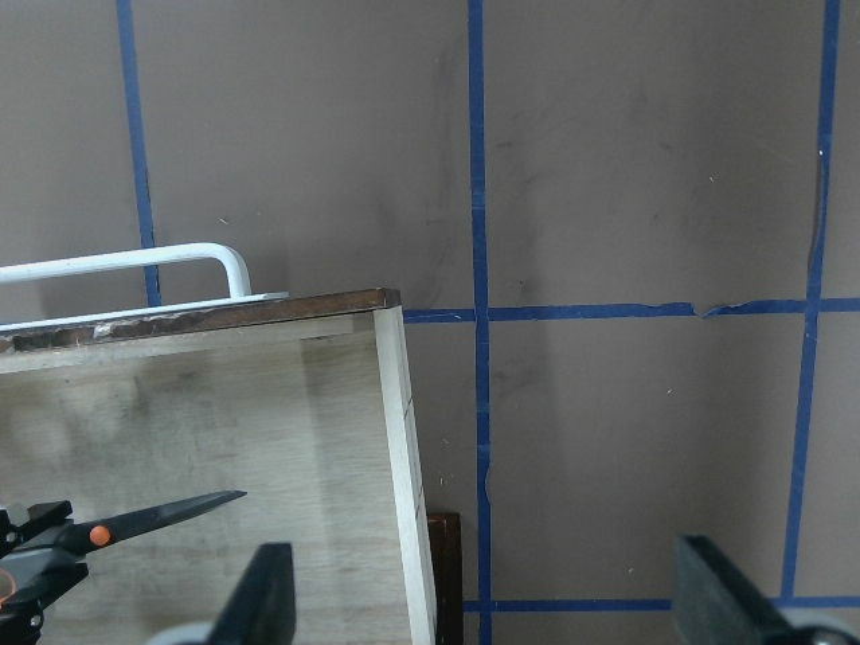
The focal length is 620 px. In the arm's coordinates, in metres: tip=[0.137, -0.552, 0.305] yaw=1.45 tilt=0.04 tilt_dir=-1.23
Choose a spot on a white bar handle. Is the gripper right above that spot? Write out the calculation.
White bar handle: at (202, 249)
Where the gripper would land: (467, 351)
Offset right in the picture: about -0.135 m
Offset up in the picture: about 0.080 m
Picture right, in the arm's axes = (cos(yaw), sin(yaw)) = (cos(1.45), sin(1.45)) = (0.121, 0.993)
Picture up, in the arm's axes = (-sin(yaw), cos(yaw)) = (-0.993, 0.121)
Move = offset right * picture right + offset up * picture up = -0.135 * (0.121, 0.993) + 0.080 * (-0.993, 0.121) = (-0.096, -0.124) m
Goal = tip + move = (0.137, -0.552) + (-0.096, -0.124) = (0.041, -0.676) m
Length of the move = sqrt((-0.096)^2 + (-0.124)^2) = 0.157 m
Lined up (within 0.02 m)? 0.157 >= 0.02, so no
